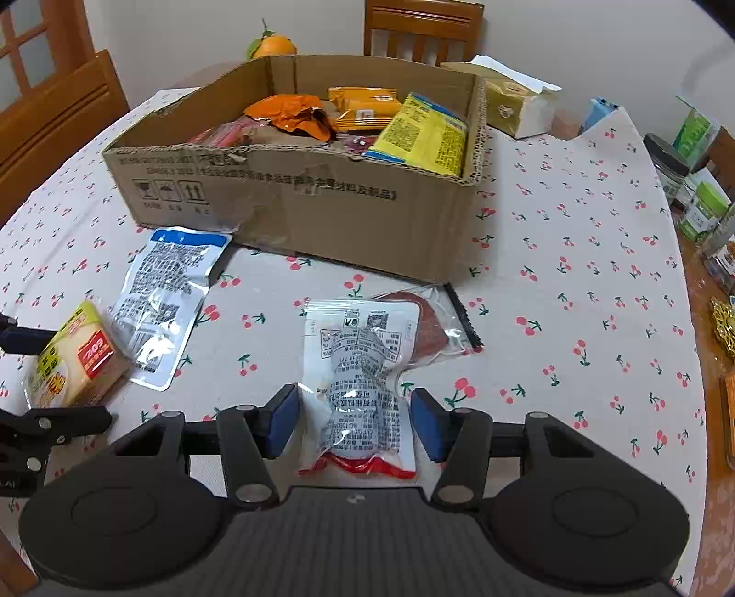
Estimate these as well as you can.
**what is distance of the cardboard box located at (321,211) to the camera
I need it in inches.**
Depth: 6.9 in.

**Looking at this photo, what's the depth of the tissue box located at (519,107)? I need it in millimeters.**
Close to 295 mm.

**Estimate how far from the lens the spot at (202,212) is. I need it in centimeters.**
The spot at (202,212) sits about 20.1 cm away.

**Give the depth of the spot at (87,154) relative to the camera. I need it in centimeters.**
It's about 33.5 cm away.

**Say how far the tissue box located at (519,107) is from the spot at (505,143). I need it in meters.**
Somewhere around 0.047 m.

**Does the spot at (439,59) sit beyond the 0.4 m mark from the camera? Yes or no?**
Yes

